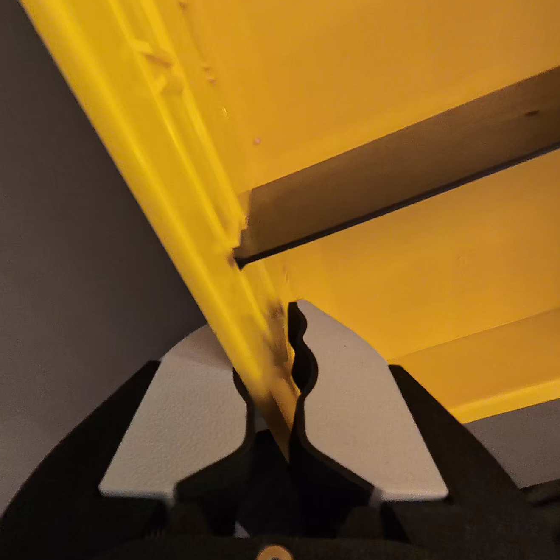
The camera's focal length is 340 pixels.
Q: Which object, the point at (21, 284) or the yellow bin at (444, 53), has more distance to the camera?
[A] the yellow bin at (444, 53) [B] the point at (21, 284)
A: [B]
Q: Let me know the depth of the point at (205, 289).
[A] 4.6cm [B] 1.5cm [C] 2.6cm [D] 8.0cm
A: [D]
Q: Which one is less deep in the scene, the point at (175, 540) or the point at (45, 71)?
[A] the point at (175, 540) [B] the point at (45, 71)
A: [A]
Q: Estimate the camera's range to the point at (130, 165).
[A] 3.2cm [B] 6.7cm
A: [B]
Q: Distance of the point at (334, 96) from the lens?
[A] 5.4cm [B] 15.2cm [C] 7.6cm [D] 10.7cm
A: [B]
Q: What's the z-distance of the point at (460, 325) from the camera?
[A] 20.8cm [B] 12.3cm
A: [A]
Q: Any idea how far the point at (21, 284) is from the yellow bin at (444, 53)?
[A] 165.4cm [B] 22.3cm [C] 84.8cm [D] 43.5cm
A: [B]
